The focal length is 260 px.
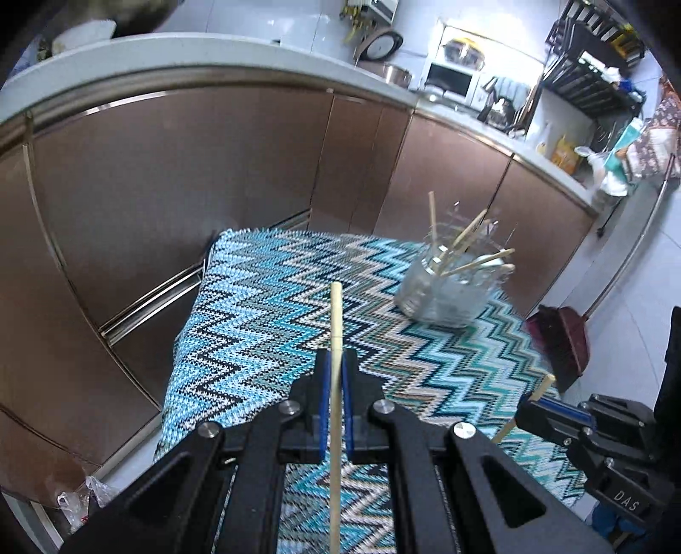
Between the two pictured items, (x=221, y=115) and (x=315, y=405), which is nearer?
(x=315, y=405)

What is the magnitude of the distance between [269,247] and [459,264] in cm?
30.2

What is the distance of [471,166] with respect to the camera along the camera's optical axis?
86.7 cm

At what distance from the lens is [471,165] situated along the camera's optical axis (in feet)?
2.839

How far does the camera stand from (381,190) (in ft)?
3.497

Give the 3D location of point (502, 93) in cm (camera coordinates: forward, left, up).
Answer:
(80.6, -80.1, 93.7)

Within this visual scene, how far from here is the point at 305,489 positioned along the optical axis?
7.46 inches

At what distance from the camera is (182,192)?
1.031ft

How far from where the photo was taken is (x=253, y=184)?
0.438 meters

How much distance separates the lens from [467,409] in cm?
28.1

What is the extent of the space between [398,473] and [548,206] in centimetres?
114.5

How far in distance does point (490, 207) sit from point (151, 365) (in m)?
1.214

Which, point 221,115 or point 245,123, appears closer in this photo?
point 221,115

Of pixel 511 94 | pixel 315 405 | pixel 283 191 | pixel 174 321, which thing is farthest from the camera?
pixel 511 94

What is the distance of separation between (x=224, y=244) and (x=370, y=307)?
0.864 feet

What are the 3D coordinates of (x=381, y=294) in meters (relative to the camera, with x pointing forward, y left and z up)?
(0.406, -0.069, -0.012)

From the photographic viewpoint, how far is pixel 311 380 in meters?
0.097

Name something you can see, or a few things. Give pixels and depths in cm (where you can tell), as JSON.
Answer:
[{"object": "clear holder", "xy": [447, 290]}, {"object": "worktop", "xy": [264, 298], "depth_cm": 35.2}]
